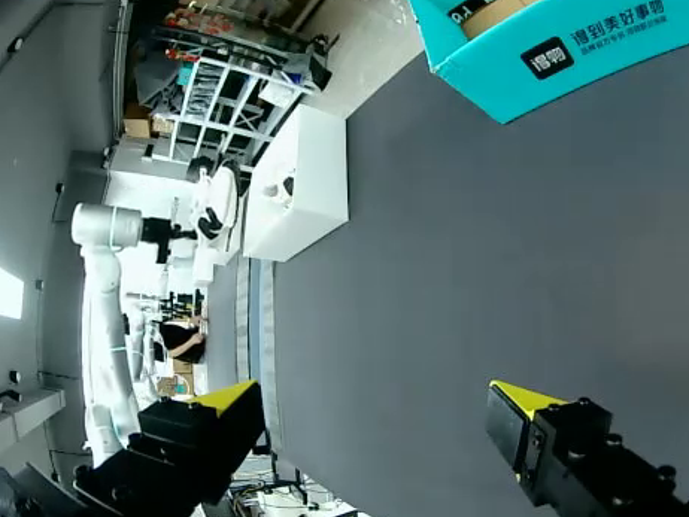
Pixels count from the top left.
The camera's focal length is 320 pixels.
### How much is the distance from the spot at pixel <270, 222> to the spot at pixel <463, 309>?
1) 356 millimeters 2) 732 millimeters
2

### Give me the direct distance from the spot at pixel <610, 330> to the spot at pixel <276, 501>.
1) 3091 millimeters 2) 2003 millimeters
1

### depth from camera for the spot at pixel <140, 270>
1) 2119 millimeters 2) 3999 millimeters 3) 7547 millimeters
2

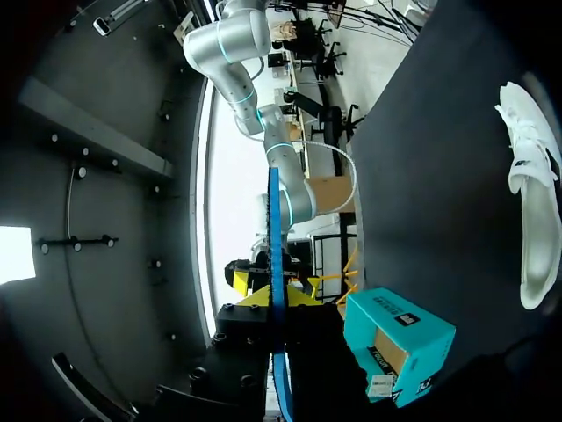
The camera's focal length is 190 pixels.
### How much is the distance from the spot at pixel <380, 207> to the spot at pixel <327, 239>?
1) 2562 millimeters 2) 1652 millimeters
1

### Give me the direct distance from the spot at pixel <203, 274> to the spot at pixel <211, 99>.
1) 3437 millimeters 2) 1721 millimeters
1

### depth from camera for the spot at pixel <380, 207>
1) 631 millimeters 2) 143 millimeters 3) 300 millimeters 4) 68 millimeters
1

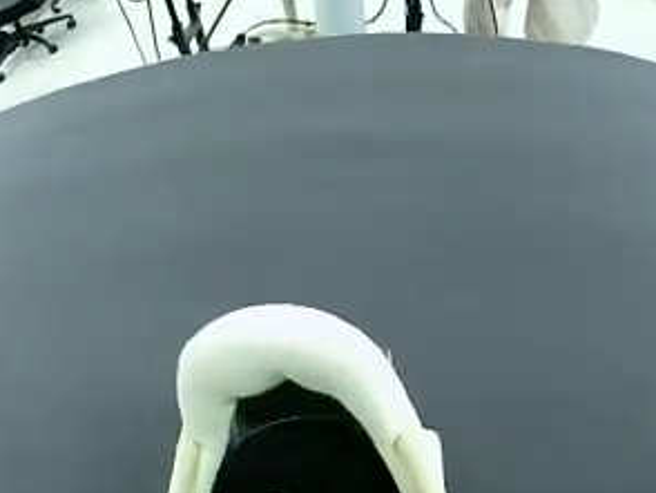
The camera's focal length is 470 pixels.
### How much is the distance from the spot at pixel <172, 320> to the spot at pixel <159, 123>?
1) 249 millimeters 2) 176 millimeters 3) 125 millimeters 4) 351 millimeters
2

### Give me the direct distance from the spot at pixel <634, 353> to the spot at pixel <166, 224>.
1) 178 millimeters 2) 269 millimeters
2

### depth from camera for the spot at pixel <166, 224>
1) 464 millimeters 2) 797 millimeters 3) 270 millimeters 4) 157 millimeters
3

